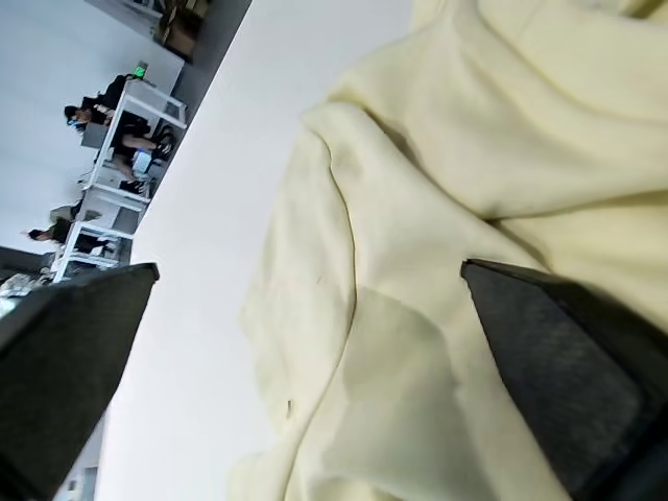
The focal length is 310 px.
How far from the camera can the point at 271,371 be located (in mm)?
176

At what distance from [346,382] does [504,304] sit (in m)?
0.072

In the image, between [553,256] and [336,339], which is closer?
[553,256]

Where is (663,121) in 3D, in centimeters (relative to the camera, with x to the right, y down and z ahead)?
(7.5, -3.2, 7.0)

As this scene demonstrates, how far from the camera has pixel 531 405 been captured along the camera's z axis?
67 millimetres

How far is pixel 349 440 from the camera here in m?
0.112

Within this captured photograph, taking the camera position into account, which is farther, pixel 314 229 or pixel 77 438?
pixel 314 229

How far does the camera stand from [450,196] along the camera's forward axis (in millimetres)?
107

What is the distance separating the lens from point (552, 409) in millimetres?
62

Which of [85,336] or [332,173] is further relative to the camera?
[332,173]

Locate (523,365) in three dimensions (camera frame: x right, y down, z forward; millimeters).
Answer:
(42, 22, 69)

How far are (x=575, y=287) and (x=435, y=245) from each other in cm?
4.4

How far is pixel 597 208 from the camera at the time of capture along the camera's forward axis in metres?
0.078

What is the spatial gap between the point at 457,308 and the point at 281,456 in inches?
4.29

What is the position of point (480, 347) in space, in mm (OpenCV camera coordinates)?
(41, 23, 87)

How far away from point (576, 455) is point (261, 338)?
0.540ft

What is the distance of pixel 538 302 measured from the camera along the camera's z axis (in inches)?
2.45

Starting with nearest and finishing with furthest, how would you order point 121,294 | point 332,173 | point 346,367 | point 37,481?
point 37,481
point 121,294
point 346,367
point 332,173

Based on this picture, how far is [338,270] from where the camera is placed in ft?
0.478

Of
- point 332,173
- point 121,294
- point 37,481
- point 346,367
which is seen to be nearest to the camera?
point 37,481

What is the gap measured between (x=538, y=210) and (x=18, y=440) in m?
0.121

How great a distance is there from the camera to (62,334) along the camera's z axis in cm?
6.1

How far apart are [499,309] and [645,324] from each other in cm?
3.0
